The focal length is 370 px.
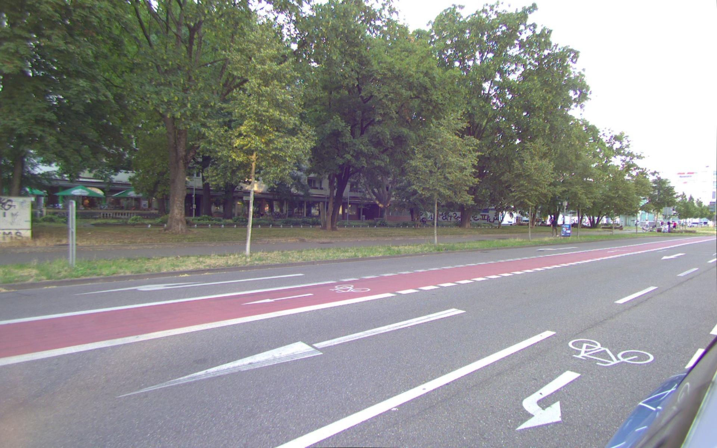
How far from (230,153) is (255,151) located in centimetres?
107

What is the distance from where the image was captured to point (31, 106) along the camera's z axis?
10.2 m

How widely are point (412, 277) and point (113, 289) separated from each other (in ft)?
21.8

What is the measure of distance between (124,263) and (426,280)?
27.2ft

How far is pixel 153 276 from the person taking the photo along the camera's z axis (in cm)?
927

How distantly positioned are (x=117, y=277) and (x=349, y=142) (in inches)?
437

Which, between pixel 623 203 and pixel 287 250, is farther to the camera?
pixel 623 203

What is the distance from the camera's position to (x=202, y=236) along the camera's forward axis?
55.7 feet

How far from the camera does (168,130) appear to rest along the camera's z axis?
17.9 m

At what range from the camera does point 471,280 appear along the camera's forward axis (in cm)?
903

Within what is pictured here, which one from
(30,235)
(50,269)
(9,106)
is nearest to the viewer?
(50,269)

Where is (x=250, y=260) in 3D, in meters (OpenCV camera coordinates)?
(-3.16, 1.21, 11.39)

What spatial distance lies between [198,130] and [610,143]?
5793 cm

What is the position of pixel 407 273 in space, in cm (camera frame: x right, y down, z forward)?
(148, 142, 1020)

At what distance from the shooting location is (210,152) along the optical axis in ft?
41.1

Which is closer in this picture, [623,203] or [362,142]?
[362,142]

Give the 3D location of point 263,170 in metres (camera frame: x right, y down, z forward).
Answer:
(-2.86, -1.51, 11.70)

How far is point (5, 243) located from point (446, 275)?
46.5 feet

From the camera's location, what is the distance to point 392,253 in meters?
15.0

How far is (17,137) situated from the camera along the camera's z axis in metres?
11.8

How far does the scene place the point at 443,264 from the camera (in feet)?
40.7

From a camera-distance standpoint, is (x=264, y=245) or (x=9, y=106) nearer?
(x=9, y=106)

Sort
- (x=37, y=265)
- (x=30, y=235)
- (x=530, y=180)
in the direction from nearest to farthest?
(x=37, y=265), (x=30, y=235), (x=530, y=180)
